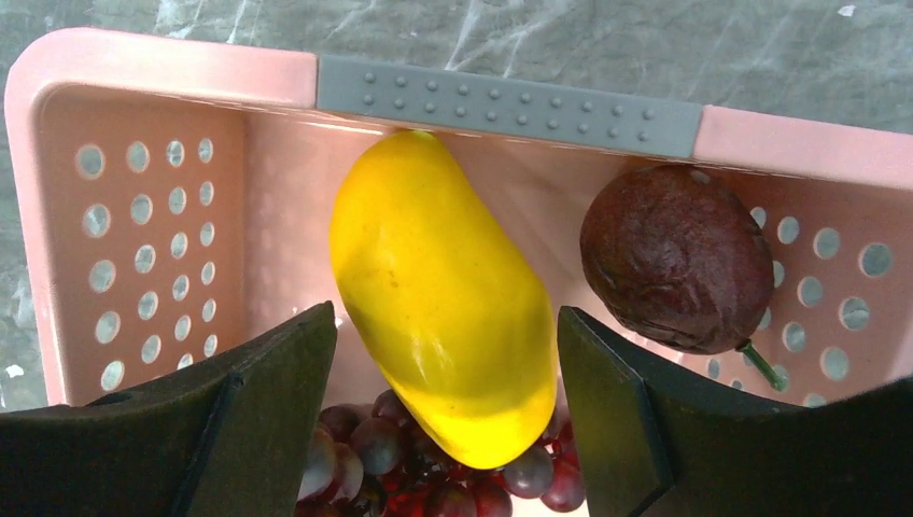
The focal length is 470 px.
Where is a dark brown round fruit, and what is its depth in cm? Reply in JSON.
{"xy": [673, 245], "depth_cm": 13.5}
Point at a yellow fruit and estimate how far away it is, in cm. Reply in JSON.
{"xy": [441, 290], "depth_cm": 12.6}
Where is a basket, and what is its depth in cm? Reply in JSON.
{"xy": [185, 153], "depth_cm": 14.7}
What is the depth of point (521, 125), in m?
0.10
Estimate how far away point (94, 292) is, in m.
0.12
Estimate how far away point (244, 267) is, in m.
0.19
